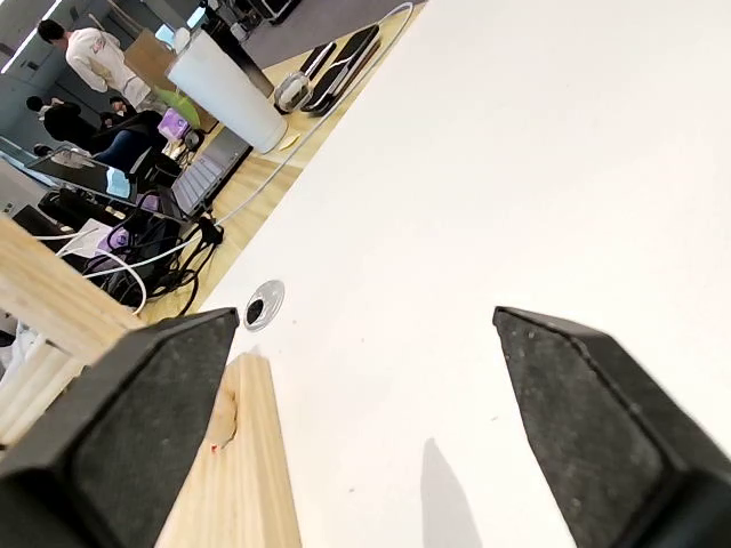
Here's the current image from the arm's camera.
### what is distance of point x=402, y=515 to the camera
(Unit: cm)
17 centimetres.

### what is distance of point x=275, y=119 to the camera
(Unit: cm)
58 centimetres.

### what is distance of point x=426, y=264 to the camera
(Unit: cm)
24 centimetres.

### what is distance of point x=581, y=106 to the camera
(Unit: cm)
22 centimetres.

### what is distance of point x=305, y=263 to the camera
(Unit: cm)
34 centimetres.

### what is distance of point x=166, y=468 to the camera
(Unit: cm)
7 centimetres.

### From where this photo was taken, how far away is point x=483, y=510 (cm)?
15 centimetres.

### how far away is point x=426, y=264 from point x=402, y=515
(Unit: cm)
15 centimetres.

